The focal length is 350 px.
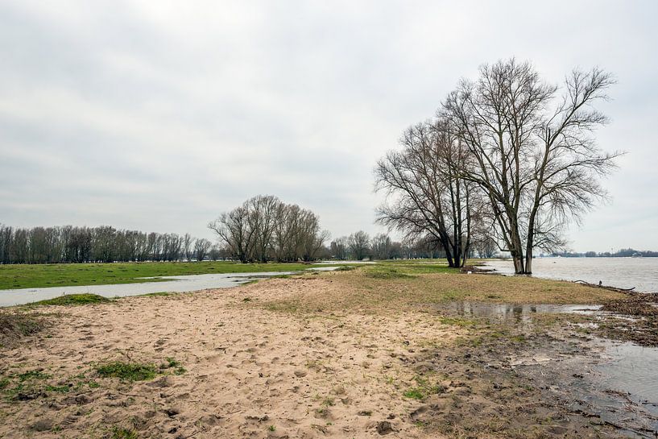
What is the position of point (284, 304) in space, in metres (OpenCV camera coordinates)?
(-1.64, 3.16, 13.03)

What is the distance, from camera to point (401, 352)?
22.4 feet

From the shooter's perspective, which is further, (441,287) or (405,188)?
(405,188)

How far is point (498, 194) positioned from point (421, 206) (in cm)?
1133

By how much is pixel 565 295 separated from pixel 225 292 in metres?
15.1

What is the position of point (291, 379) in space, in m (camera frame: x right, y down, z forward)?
(-0.58, 2.50, 5.48)

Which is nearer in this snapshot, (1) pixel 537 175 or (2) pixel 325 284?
(2) pixel 325 284

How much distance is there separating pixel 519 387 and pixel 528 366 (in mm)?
1150

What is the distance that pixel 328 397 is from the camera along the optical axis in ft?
15.8

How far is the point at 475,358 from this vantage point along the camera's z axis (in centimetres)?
645

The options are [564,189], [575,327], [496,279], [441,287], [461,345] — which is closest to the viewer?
[461,345]

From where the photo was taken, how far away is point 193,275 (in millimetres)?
35031

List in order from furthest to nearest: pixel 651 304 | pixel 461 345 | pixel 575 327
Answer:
pixel 651 304
pixel 575 327
pixel 461 345

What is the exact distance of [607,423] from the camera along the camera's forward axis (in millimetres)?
3908

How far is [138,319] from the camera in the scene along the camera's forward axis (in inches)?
386

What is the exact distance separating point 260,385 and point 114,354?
3093 mm

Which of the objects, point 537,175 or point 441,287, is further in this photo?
point 537,175

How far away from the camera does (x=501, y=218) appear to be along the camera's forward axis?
2972cm

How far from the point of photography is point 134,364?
588 centimetres

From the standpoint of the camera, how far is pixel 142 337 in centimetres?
768

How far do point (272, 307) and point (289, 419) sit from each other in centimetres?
846

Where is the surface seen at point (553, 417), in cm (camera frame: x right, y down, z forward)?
(261, 230, 409)

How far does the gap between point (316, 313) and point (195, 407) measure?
682cm
